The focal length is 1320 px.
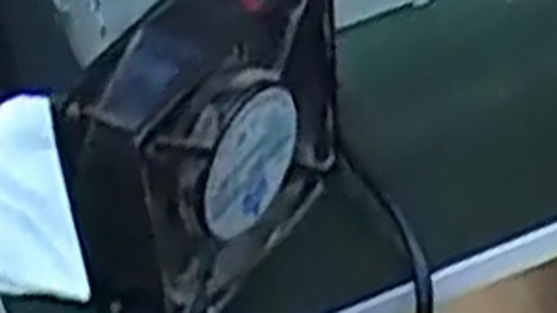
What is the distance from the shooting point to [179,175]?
46.1cm

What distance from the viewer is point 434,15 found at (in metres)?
0.637

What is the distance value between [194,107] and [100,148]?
0.036m

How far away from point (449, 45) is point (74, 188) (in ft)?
0.785

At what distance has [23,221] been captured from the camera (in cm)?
53.6

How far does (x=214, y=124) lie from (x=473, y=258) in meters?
0.131

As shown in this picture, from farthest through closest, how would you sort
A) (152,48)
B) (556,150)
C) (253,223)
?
(556,150), (253,223), (152,48)

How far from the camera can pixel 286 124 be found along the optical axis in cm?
49.6

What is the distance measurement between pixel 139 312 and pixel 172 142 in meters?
0.094

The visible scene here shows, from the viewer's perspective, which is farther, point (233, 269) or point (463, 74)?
point (463, 74)

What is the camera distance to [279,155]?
1.646ft

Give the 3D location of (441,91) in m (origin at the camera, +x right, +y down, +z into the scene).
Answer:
(0.076, -0.031, 0.623)

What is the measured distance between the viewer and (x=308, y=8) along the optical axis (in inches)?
19.00

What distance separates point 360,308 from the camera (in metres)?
0.515

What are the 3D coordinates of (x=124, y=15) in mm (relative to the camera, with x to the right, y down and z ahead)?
(-64, -58, 540)

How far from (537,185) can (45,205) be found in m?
0.206

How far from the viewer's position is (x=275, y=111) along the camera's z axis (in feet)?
1.593

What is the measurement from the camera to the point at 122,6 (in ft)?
1.766

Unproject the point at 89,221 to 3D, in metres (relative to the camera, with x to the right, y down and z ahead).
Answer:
(-0.069, 0.024, 0.480)

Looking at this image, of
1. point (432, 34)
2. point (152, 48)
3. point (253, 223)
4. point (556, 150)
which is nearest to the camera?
point (152, 48)

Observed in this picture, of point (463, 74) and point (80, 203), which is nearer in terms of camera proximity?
point (80, 203)

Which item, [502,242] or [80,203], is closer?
[80,203]

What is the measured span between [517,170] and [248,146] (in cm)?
14.7
